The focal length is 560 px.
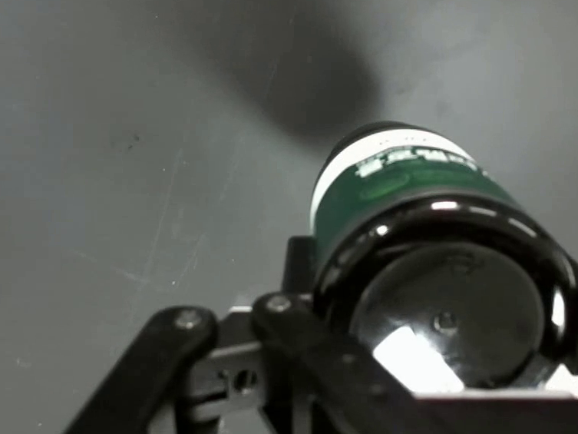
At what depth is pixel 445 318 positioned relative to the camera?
131mm

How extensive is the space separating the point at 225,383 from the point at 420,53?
22.2 cm

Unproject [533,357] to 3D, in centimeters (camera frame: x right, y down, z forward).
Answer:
(5.9, 3.4, 13.4)

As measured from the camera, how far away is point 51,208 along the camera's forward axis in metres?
0.317

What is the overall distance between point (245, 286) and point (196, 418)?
0.746 feet

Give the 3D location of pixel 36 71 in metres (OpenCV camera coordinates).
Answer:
(-0.124, -0.072, 0.286)

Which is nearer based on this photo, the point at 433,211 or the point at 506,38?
the point at 433,211

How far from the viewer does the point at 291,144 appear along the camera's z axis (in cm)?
30.5

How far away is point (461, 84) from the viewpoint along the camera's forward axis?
29.3cm

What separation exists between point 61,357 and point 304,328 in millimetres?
295

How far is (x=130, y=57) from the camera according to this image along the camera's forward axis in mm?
284

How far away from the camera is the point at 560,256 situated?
0.128 metres

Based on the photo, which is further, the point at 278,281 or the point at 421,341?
the point at 278,281

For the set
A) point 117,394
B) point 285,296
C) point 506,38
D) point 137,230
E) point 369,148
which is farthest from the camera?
point 137,230

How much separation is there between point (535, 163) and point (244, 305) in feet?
0.626

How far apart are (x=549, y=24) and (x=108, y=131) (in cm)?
23.5

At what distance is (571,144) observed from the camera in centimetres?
30.9

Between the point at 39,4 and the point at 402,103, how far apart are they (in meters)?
0.184

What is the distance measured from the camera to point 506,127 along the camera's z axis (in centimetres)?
30.4

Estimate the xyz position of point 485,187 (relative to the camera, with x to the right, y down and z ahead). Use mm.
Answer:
(49, -7, 138)

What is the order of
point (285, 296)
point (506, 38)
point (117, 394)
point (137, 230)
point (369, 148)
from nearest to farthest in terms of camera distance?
point (117, 394)
point (285, 296)
point (369, 148)
point (506, 38)
point (137, 230)

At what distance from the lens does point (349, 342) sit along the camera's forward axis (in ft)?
0.328

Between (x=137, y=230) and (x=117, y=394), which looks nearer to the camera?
(x=117, y=394)
